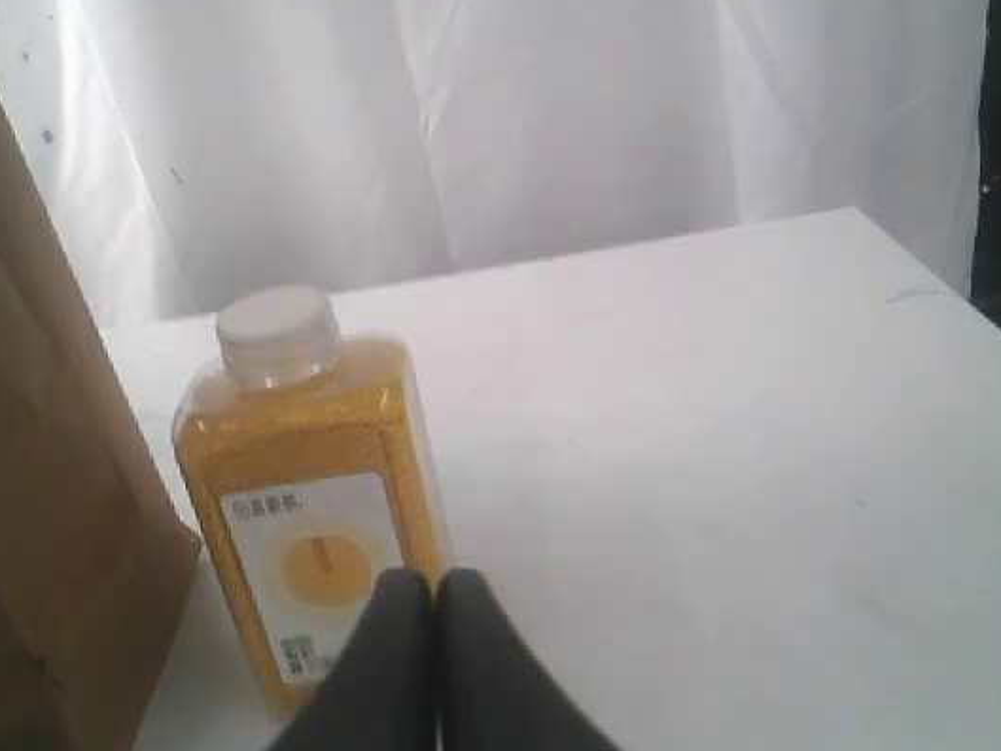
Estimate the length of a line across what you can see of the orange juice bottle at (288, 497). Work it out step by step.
Actual size ≈ 8.6 cm
Opposite edges: (204, 527), (427, 450)
Size in the image = √((427 - 204)² + (527 - 450)²) = 236 px
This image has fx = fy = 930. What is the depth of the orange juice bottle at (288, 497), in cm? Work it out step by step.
Distance from the camera = focal length × actual size / size in the image = 930 × 8.6 / 236 = 33.9 cm
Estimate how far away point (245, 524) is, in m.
0.34
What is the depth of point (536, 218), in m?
0.83
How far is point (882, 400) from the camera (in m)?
0.49
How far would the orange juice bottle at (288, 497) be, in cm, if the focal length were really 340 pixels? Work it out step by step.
Distance from the camera = focal length × actual size / size in the image = 340 × 8.6 / 236 = 12.4 cm
